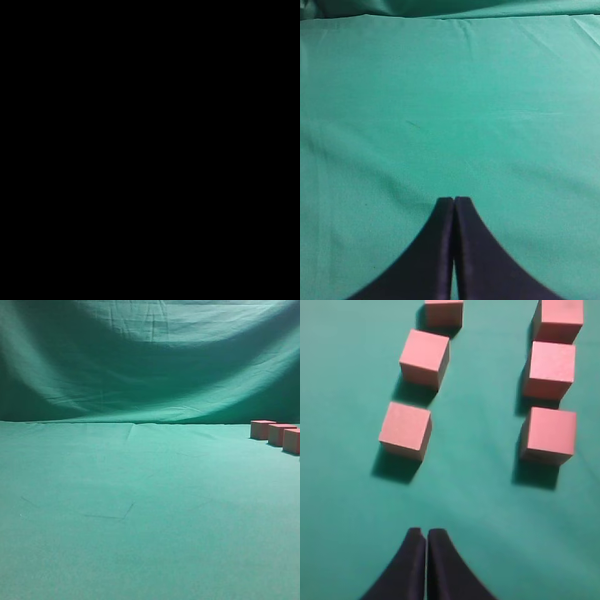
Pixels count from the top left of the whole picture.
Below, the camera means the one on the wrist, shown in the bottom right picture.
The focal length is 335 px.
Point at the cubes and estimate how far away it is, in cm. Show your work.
Pixel: (405, 429)
Edge pixels: (399, 455), (413, 407)
Size in pixels = sqrt((413 - 399)^2 + (455 - 407)^2) = 50 px
True size ≈ 3.7 cm
Depth = focal length * true size / size in pixels = 335 * 3.7 / 50 = 24.8 cm
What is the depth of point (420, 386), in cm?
27.4
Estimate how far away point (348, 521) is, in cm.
25.0
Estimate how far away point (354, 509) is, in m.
0.252
